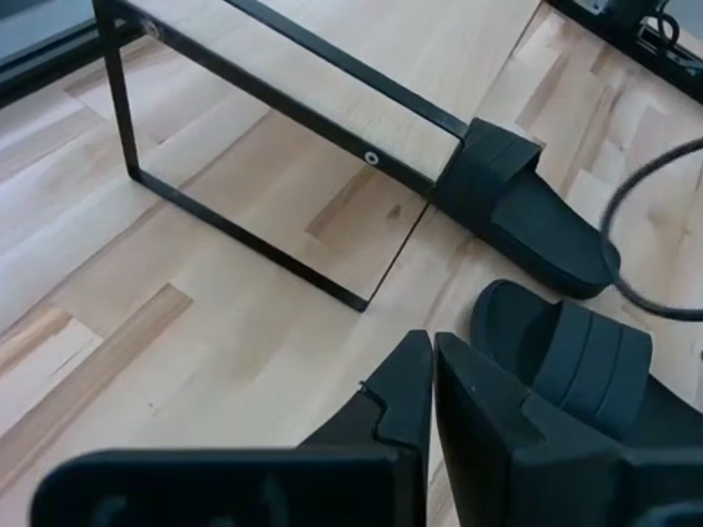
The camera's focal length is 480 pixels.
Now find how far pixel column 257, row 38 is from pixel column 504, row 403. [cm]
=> About 24.7 centimetres, straight-line.
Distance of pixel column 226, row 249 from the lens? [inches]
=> It's about 13.4 inches away.
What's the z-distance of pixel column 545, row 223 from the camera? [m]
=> The camera is 0.397 metres from pixel column 545, row 223.
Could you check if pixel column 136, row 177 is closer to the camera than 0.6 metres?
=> yep
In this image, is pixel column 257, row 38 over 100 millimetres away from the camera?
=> yep
